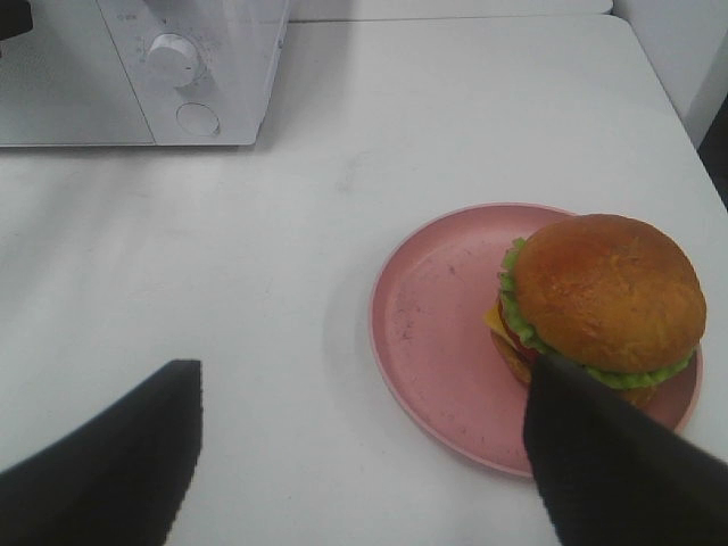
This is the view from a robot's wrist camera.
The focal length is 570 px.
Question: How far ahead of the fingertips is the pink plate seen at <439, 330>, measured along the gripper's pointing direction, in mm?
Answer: It's 247 mm.

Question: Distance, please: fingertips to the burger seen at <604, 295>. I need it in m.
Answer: About 0.207 m.

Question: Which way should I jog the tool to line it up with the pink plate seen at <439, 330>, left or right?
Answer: Pretty sure it's right.

